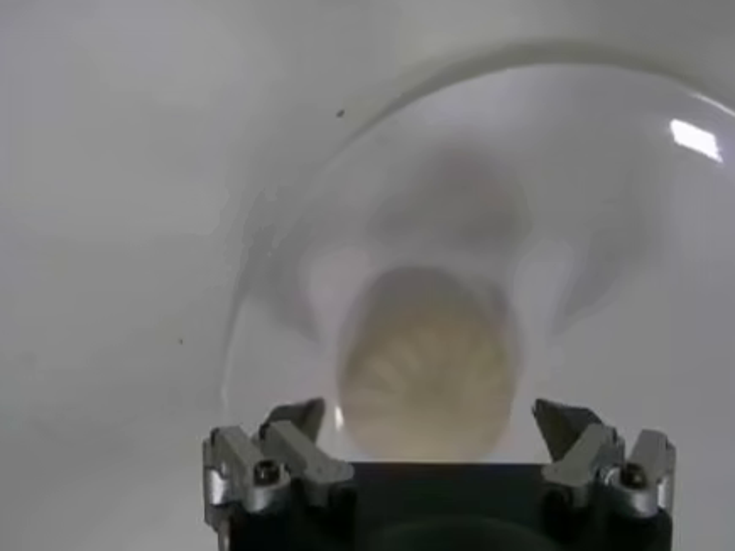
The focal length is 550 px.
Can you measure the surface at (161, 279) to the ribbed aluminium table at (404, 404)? There isn't a ribbed aluminium table in this view.
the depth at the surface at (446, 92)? 24.8 cm.
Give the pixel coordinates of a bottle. I'd need a view that shows the bottle, and this one doesn't.
